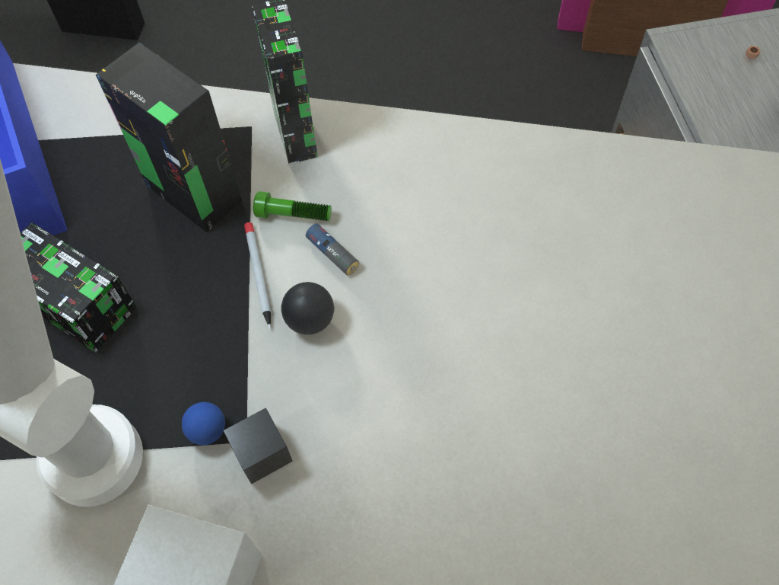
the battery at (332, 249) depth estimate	91.1 cm
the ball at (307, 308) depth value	83.8 cm
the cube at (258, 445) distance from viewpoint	77.4 cm
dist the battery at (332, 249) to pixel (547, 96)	148.2 cm
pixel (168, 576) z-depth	67.2 cm
